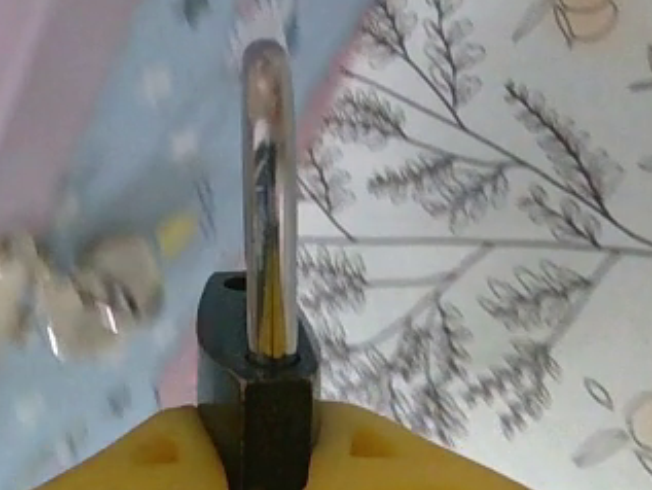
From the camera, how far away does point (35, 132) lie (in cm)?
10.5

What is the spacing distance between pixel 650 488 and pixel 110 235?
91mm

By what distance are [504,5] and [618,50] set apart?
2.1cm

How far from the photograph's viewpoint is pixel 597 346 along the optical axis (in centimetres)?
13.3

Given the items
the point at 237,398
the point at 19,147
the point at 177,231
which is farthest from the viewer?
the point at 177,231

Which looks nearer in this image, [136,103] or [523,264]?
[136,103]

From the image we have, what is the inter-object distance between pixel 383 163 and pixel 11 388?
76mm

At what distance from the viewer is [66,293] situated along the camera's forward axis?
122mm

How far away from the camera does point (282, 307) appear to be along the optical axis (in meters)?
0.08

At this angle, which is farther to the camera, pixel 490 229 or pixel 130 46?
pixel 490 229

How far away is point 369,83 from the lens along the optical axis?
0.501 ft

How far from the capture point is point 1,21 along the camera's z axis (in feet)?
0.32

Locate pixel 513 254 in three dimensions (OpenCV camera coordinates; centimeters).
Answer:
(3.1, 0.1, 14.0)

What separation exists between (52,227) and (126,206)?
0.01 metres

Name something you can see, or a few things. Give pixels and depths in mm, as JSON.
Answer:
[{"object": "padlock", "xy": [258, 369], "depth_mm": 81}, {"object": "shackle", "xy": [270, 171], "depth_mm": 81}]

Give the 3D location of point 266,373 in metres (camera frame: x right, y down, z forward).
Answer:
(-0.006, 0.012, 0.080)

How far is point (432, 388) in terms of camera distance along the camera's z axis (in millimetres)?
148

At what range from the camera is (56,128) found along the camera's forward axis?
0.350 feet
